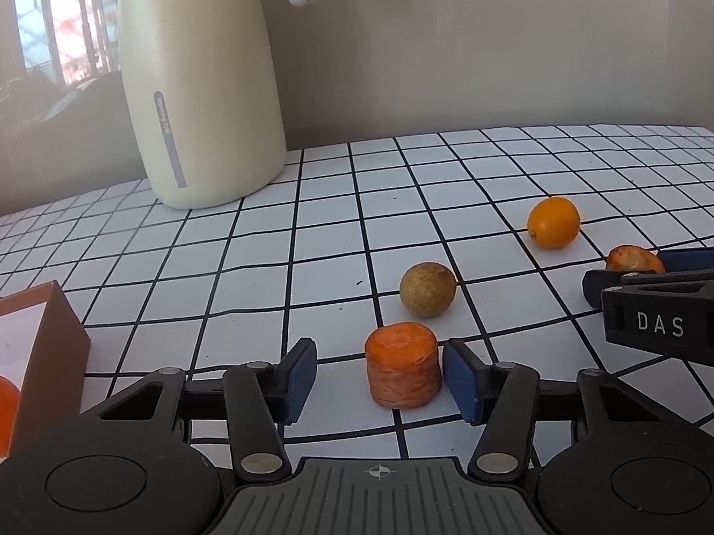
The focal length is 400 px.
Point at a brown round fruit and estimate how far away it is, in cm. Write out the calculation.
Location: (428, 289)
Edges: (399, 287), (455, 293)
Size in pixels = sqrt((455 - 399)**2 + (293 - 287)**2) = 56 px
Real size ~ 2.7 cm
Depth = focal length * real size / size in pixels = 400 * 2.7 / 56 = 19.3 cm
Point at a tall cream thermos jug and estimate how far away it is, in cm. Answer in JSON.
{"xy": [202, 52], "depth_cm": 24.6}
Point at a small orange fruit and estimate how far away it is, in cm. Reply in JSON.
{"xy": [553, 222], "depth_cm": 21.7}
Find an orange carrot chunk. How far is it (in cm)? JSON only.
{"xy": [403, 372], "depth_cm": 13.9}
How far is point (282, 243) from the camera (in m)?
0.26
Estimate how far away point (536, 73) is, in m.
0.41
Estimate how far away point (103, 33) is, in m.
0.32
